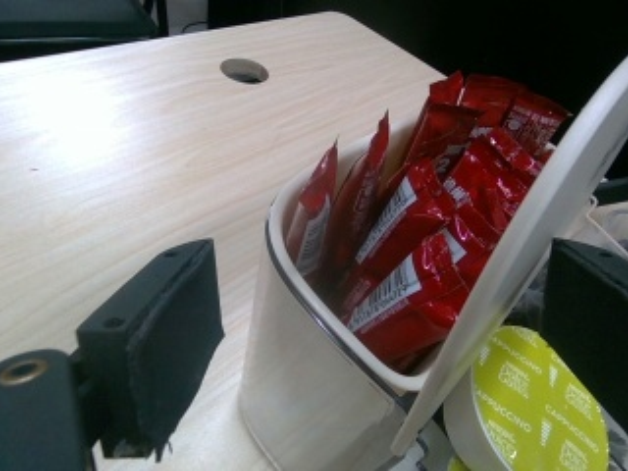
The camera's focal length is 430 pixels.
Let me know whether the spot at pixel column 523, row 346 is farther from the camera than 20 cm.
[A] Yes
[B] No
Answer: [B] No
